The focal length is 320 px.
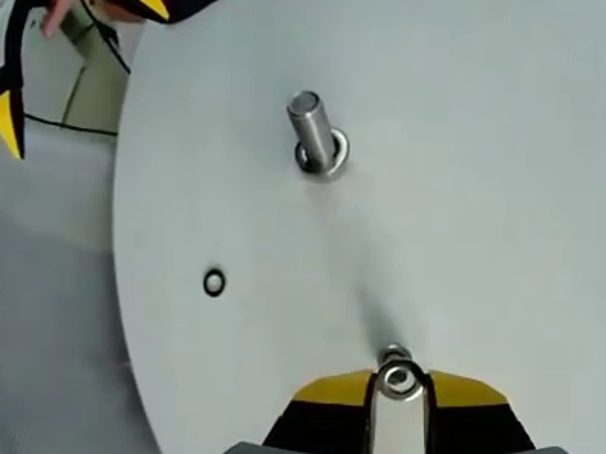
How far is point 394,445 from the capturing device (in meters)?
0.155

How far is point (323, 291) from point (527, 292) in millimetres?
128

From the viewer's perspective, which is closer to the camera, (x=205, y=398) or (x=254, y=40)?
(x=205, y=398)

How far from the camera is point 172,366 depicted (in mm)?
209

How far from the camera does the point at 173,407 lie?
0.656ft

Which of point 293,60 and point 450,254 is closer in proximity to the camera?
point 450,254

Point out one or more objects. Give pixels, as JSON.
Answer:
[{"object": "small ring-shaped washer", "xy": [398, 378]}]

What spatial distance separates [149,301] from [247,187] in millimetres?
117

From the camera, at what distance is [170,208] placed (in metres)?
0.249

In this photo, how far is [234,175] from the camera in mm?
241

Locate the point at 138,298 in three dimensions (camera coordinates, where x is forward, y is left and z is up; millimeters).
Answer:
(234, 136, -55)

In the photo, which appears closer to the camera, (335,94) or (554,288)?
(554,288)

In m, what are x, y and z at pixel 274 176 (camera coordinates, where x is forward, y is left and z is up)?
(0.231, 0.021, 0.036)

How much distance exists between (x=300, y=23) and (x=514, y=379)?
1.167ft

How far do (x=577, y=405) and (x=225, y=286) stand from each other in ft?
0.815

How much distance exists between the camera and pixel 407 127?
21.7 centimetres

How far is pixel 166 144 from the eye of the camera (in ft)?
0.901

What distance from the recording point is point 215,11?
1.110 feet
